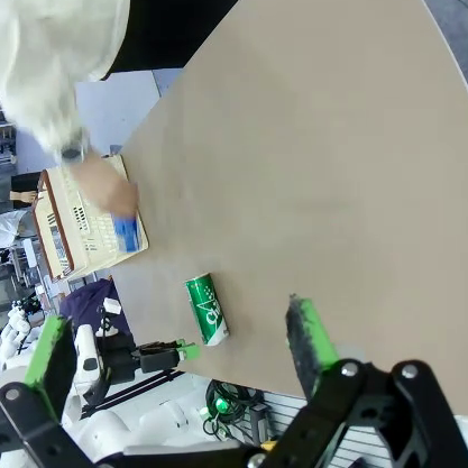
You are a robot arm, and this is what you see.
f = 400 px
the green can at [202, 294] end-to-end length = 13.6 cm
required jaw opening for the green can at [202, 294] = 5.4 cm
